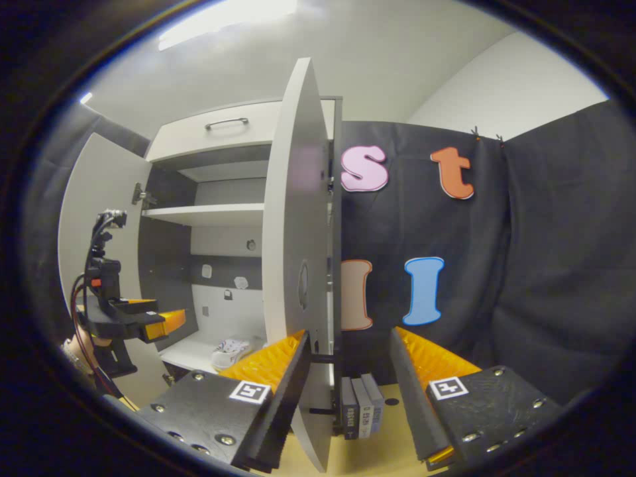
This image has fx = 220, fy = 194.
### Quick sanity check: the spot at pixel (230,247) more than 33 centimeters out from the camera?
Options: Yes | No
Yes

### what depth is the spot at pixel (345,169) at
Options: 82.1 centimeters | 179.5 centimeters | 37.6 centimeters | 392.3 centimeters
82.1 centimeters

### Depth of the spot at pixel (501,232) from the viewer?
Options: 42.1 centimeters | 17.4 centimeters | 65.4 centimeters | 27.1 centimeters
65.4 centimeters

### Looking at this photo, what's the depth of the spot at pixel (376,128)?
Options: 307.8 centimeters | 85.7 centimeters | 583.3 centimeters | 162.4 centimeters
85.7 centimeters

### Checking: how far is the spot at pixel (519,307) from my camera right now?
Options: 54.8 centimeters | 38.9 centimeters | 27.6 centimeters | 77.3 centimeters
54.8 centimeters

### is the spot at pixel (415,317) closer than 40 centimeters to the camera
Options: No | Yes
No

